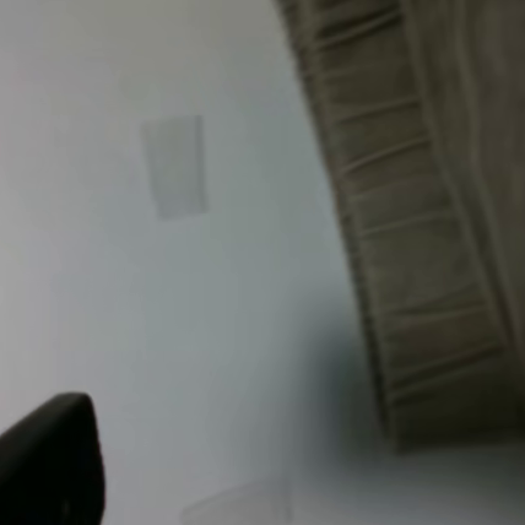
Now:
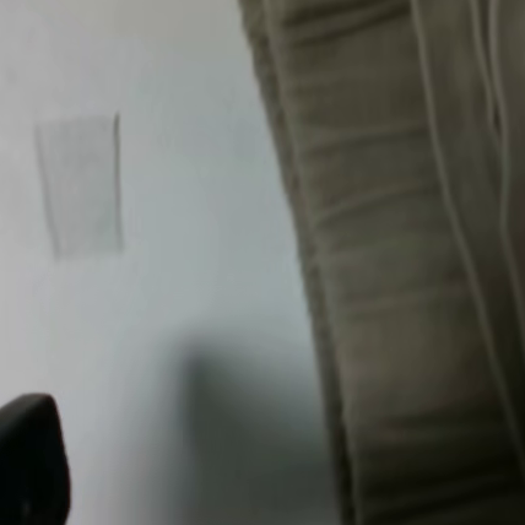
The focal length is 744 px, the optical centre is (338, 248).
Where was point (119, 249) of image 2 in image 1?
[206, 214]
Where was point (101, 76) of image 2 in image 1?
[187, 89]
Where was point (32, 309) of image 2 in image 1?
[147, 260]
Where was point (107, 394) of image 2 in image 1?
[203, 320]
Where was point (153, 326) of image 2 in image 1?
[234, 269]
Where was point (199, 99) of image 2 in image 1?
[258, 101]
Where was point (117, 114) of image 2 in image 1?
[200, 116]
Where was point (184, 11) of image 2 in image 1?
[244, 38]
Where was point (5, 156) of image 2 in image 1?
[123, 150]
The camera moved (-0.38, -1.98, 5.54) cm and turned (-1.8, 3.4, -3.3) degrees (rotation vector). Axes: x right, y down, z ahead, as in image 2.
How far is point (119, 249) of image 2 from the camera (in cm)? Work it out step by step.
Same point in image 1: (206, 214)
Lens distortion: small
Corrected for the turn = (206, 214) rotated by (1.8, -3.4, 3.3) degrees = (163, 181)
Parallax in y = 181 - 249 = -68 px
Pixels from centre = 181 - 248 = -67 px
Depth = (focal length * move down - pixels from centre * move ahead) / parallax = (744 * (-1.98) - (-67) * 5.54) / (-68) = (-1473.12 - (-371.18)) / (-68) = -1101.94 / (-68) = 16.2 cm
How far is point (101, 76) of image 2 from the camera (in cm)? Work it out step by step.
Same point in image 1: (187, 89)
Lens distortion: small
Corrected for the turn = (187, 89) rotated by (1.8, -3.4, 3.3) degrees = (149, 52)
Parallax in x = 149 - 101 = 48 px
Pixels from centre = 149 - 338 = -189 px
Depth = (focal length * move right - pixels from centre * move ahead) / parallax = (744 * (-0.38) - (-189) * 5.54) / 48 = (-282.72 - (-1047.06)) / 48 = 764.34 / 48 = 15.9 cm
